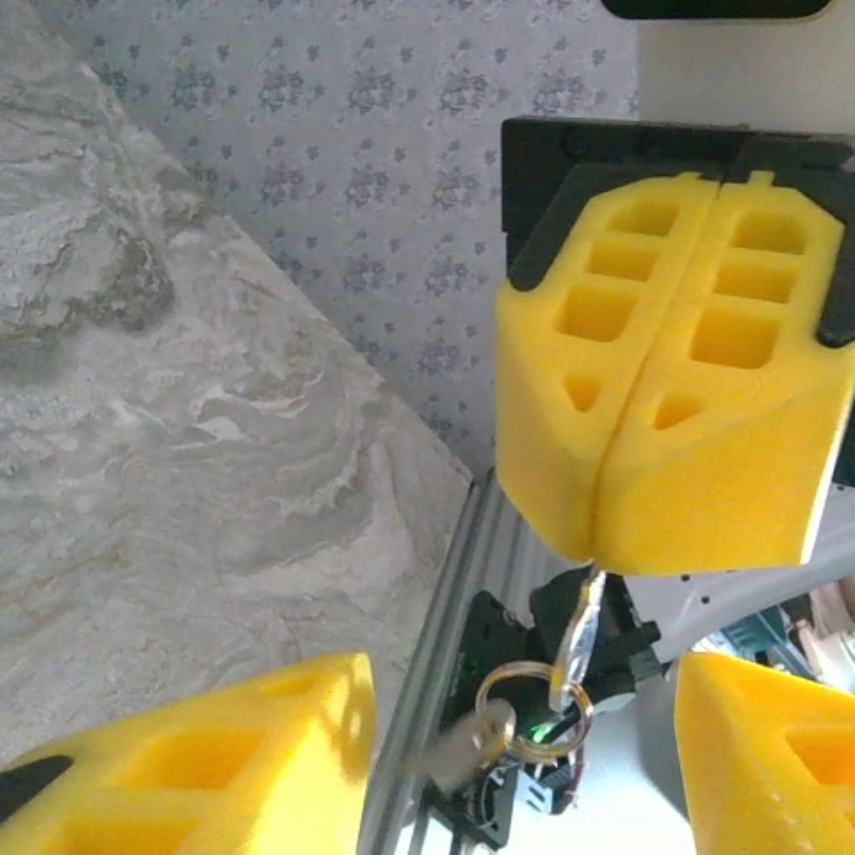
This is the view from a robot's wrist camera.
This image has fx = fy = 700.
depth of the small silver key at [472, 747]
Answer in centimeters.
around 45.5 centimeters
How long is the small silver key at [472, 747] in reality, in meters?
around 0.068 meters
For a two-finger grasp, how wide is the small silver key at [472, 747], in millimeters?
around 33 millimeters
